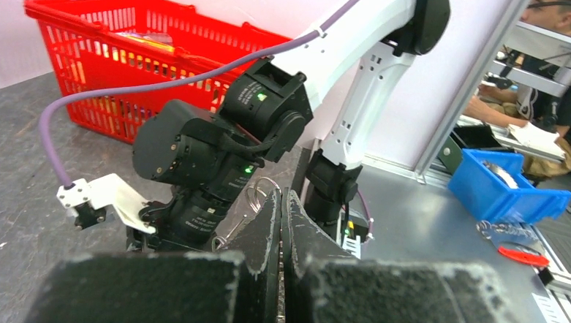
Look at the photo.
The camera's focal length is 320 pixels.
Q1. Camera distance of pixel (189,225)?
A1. The camera is 31.3 centimetres from pixel (189,225).

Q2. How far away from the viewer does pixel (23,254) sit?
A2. It's about 42.2 centimetres away.

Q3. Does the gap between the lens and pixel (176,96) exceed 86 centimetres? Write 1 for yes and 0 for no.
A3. 0

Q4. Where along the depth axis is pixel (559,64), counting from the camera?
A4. It's 72.7 centimetres away.

